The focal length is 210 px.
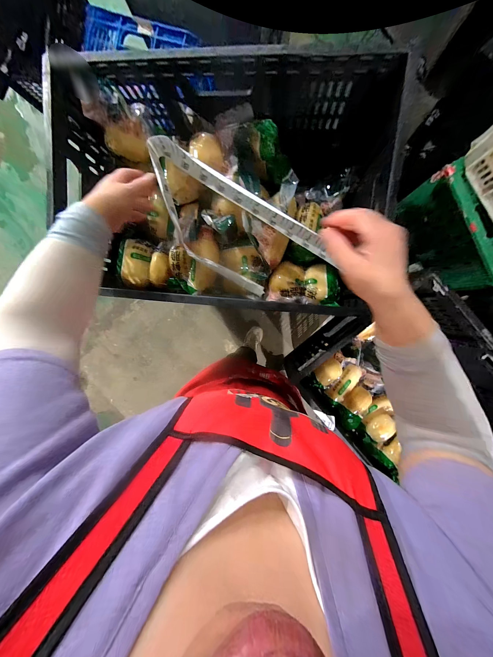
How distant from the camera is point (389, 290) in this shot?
0.784ft

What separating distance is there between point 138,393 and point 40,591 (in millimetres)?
1524

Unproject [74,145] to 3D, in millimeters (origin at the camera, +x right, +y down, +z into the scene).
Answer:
(-345, -366, 425)

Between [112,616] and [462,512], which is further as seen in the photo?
[462,512]

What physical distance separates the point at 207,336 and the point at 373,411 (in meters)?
1.00

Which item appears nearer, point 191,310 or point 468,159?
point 468,159

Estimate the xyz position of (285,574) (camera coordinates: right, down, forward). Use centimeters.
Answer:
(2.9, 18.0, 15.6)

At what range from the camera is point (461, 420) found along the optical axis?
25.4 cm

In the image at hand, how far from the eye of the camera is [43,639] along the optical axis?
0.348 ft

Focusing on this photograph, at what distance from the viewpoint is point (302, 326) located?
4.293 feet

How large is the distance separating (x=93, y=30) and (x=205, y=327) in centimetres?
120.4

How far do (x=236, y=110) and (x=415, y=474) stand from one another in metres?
0.66

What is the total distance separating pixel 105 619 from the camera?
11.3 centimetres

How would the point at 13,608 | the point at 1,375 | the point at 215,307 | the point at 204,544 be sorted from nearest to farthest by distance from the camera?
1. the point at 13,608
2. the point at 204,544
3. the point at 1,375
4. the point at 215,307

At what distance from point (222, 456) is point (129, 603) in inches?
3.82

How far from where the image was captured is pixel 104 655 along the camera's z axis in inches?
4.10

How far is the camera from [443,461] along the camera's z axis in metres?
0.23

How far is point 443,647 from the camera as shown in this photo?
13.5cm

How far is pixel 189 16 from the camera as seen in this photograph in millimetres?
743

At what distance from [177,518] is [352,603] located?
0.13 metres

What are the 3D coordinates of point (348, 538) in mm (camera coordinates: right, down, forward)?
(85, 175, 177)

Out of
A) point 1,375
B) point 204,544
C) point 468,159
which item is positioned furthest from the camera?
point 468,159

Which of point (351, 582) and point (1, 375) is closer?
point (351, 582)
